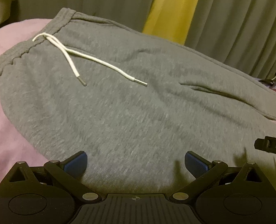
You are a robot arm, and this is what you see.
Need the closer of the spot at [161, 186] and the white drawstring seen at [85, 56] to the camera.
spot at [161, 186]
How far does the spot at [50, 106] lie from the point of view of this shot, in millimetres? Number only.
171
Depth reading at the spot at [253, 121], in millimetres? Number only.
285
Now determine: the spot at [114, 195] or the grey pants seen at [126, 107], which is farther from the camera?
grey pants seen at [126, 107]
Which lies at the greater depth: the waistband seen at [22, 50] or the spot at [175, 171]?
waistband seen at [22, 50]
